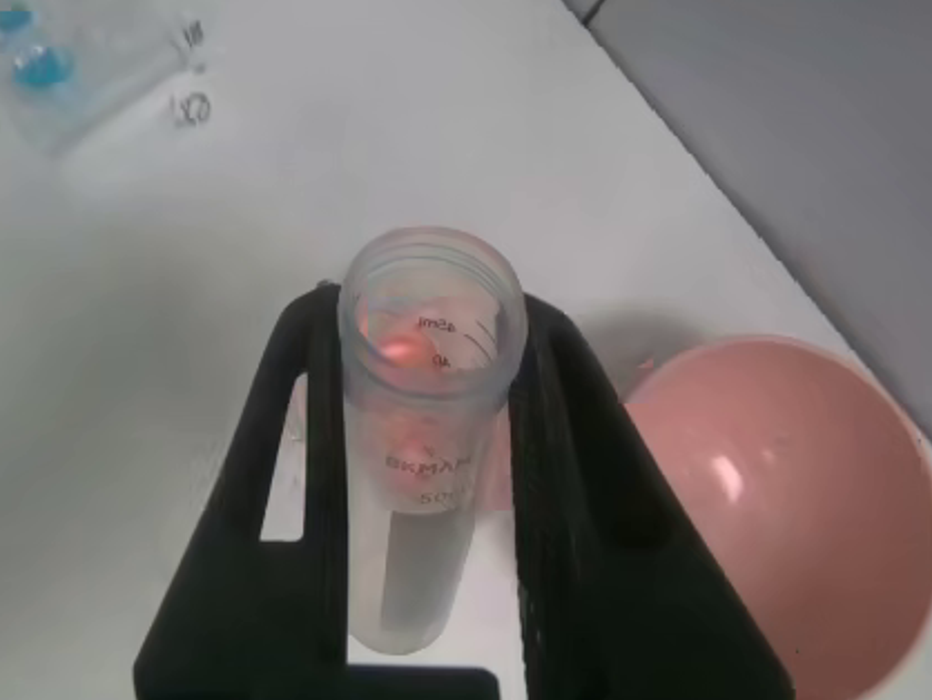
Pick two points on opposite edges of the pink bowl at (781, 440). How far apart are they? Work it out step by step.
Actual size ≈ 14.3 cm
Edge pixels: (727, 340), (902, 658)
Apparent size = sqrt((902 - 727)^2 + (658 - 340)^2) = 363 px
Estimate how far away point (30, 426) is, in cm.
31.9
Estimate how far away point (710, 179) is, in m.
0.377
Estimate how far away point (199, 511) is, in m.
0.323
